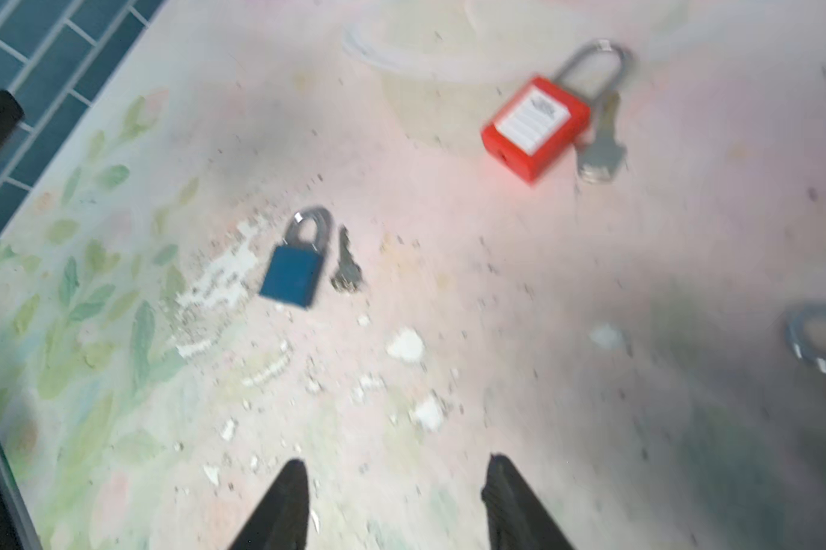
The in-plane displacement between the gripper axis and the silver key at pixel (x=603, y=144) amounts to 12 centimeters right and 3 centimeters up.
